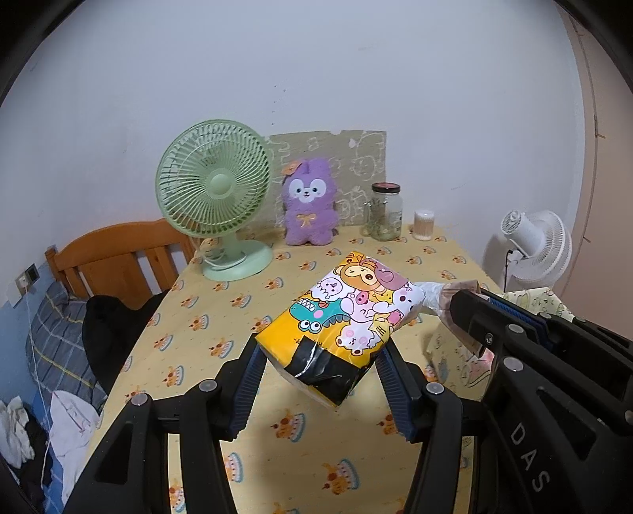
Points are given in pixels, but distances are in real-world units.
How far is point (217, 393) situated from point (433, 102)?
78.5cm

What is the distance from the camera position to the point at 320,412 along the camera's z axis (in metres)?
0.250

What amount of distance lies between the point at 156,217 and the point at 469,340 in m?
0.837

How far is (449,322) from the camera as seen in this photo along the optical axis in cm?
11.8

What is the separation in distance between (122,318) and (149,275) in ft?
0.634

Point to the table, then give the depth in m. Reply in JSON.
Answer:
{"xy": [206, 316], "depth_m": 0.403}

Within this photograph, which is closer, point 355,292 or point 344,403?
point 355,292

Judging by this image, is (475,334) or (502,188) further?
(502,188)

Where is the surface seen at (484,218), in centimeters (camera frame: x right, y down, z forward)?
(58.7, -20.6, 70.9)

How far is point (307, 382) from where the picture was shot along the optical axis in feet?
0.308

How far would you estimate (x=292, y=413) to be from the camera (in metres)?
0.251

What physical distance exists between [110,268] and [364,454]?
1016mm

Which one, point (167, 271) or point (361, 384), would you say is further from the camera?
point (167, 271)

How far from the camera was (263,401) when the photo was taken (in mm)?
265

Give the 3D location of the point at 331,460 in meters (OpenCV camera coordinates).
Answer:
(0.013, 0.188, 0.198)

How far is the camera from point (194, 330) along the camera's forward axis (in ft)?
1.224

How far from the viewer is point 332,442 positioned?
216mm

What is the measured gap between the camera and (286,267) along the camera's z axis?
1.740 feet

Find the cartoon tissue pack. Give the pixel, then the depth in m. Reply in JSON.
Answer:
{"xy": [340, 324], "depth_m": 0.108}
